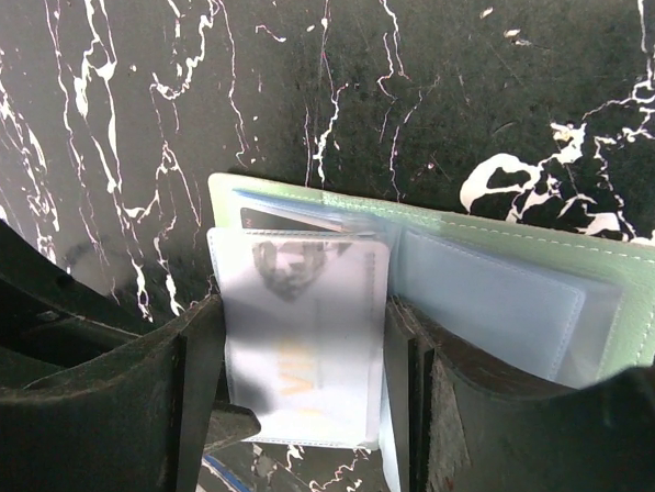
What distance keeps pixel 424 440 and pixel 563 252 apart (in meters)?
0.060

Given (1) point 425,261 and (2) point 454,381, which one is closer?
(2) point 454,381

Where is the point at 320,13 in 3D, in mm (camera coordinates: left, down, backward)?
(2, -68, -128)

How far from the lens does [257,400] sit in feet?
0.519

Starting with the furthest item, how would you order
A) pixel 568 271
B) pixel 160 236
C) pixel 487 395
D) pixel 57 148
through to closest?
1. pixel 57 148
2. pixel 160 236
3. pixel 568 271
4. pixel 487 395

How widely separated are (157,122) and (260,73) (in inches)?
2.79

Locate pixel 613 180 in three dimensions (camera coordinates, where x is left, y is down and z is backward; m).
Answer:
(-0.067, -0.015, -0.100)

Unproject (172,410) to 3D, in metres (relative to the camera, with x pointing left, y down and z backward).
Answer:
(0.032, 0.034, -0.088)

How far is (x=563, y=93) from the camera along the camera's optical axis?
9.9cm

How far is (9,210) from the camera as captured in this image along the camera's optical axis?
14.73 inches

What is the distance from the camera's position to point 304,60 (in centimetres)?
13.7

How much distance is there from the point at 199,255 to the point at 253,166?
0.071 m

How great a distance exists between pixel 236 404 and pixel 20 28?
0.236m

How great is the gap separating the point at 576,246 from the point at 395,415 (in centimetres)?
6.8

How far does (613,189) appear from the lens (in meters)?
0.100

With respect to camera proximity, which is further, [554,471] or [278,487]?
[278,487]

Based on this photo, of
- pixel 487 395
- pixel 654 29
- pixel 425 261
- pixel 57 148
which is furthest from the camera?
pixel 57 148

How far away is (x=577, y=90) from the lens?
0.097 metres

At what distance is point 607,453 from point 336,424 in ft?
0.425

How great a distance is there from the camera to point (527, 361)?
4.91 inches

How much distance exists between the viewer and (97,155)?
242 mm

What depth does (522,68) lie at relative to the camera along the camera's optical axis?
102 mm
